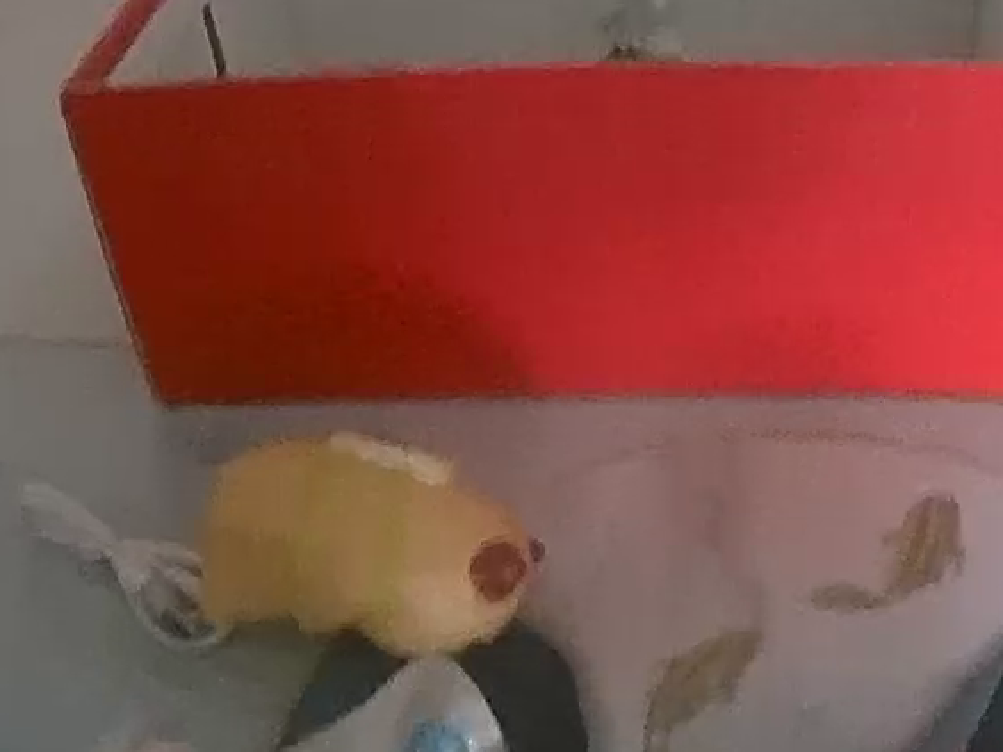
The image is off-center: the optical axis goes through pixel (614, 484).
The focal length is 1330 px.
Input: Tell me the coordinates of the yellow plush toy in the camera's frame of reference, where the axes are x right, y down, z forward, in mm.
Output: -53, 12, 287
